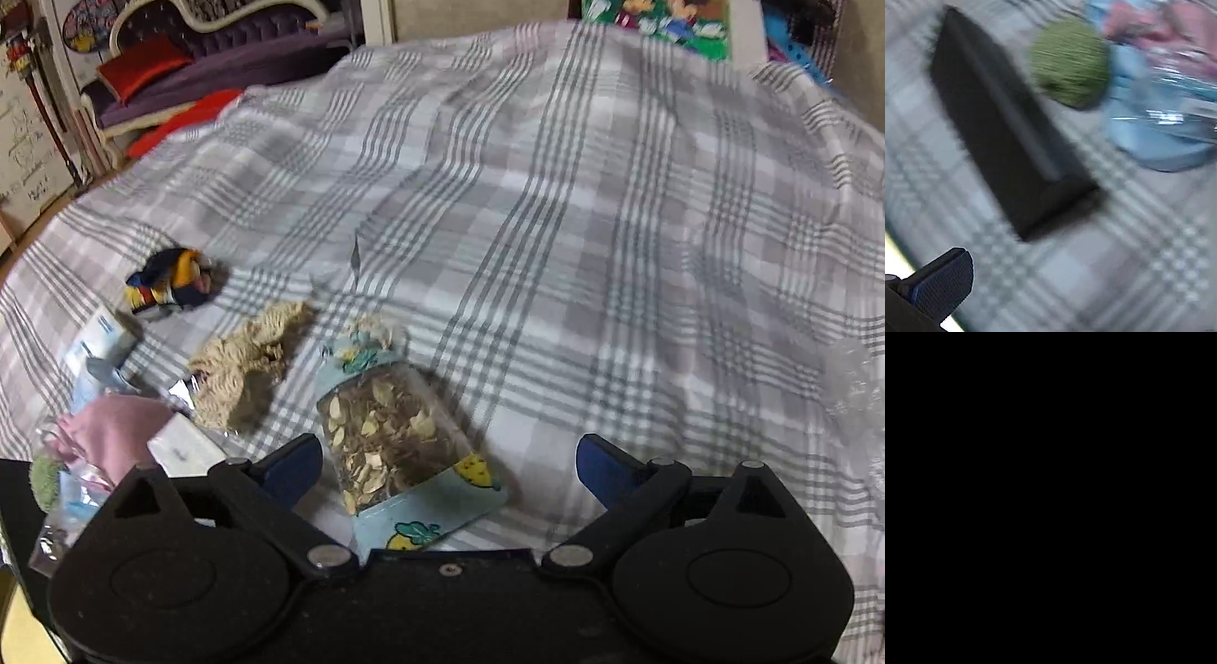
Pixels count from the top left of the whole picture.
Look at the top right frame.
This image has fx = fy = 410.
what depth is the green fuzzy ball at (1069, 63) at
1: 5.9 in 2: 10.7 in
-> 2
Is the green fuzzy ball at (1069, 63) more than 5.8 in wide, edge to edge?
1: Yes 2: No
-> 2
camera to the light blue cloth at (1144, 128) distance pls
1: 10.4 in 2: 6.6 in 3: 16.2 in
-> 1
